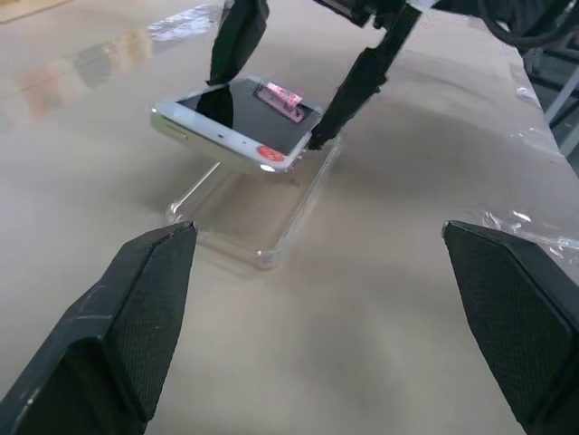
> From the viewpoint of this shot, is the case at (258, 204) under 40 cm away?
yes
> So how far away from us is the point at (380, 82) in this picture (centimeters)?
around 16.5 cm
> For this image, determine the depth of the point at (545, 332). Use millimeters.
around 62 mm
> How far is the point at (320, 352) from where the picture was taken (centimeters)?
around 12.4 cm
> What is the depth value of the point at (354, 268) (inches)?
around 6.1 in
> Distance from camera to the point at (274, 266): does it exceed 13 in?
no
